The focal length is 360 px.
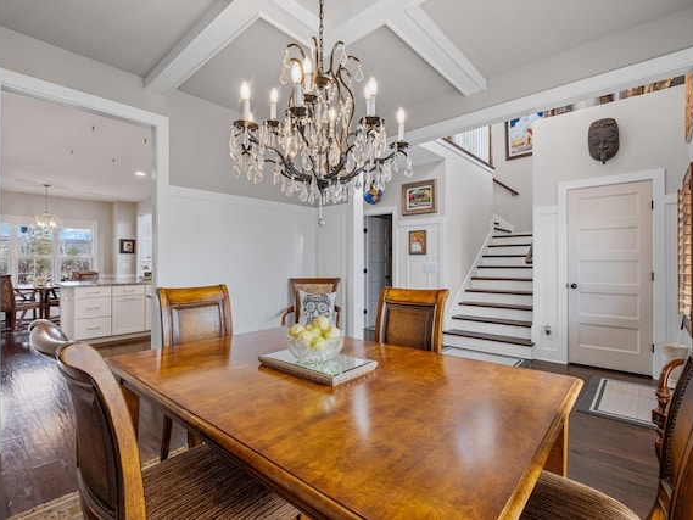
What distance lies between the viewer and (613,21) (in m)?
2.10

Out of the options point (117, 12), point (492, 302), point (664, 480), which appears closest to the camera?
point (664, 480)

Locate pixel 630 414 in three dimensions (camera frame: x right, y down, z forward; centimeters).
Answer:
(213, 116, 262)

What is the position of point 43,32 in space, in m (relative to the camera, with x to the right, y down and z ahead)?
(-1.90, -1.43, 2.28)

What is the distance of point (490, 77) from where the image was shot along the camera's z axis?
2.71 m

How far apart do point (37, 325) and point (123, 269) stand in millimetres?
8920

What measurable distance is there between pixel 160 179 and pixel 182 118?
1.91ft

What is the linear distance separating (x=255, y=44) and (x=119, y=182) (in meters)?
5.51

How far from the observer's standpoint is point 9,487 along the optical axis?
1862 mm

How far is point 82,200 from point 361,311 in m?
7.83

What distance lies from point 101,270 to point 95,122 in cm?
590

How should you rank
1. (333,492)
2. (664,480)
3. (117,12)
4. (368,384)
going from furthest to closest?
(117,12) > (368,384) > (664,480) > (333,492)

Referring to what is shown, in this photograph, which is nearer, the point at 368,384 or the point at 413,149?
the point at 368,384

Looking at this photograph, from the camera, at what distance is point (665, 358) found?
291 centimetres

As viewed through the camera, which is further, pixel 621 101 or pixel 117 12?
pixel 621 101

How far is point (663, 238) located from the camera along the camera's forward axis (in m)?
3.40

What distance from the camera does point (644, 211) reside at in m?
3.51

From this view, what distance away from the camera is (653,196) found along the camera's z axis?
3.45 m

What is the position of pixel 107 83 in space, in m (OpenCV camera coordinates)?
(-1.75, -1.30, 2.67)

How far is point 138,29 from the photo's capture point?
225 centimetres

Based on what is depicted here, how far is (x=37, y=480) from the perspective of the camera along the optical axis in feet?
6.30

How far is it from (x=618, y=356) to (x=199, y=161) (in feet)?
15.1

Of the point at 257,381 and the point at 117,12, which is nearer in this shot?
the point at 257,381
